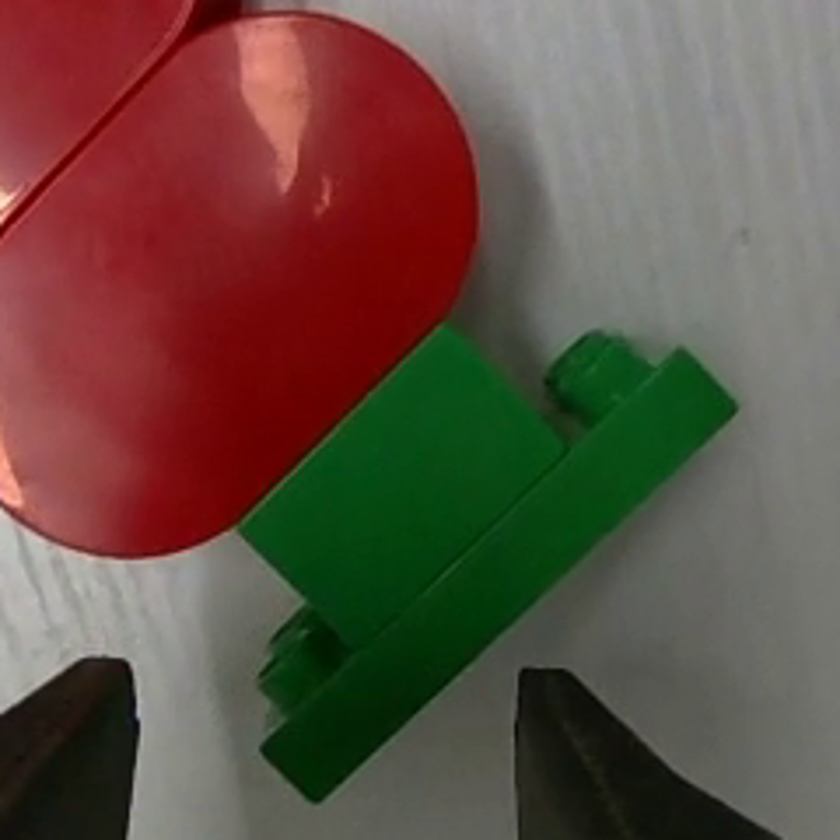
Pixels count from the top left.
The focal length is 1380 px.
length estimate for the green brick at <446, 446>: 3.2 cm
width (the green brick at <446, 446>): 1.9 cm
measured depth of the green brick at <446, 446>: 14.6 cm
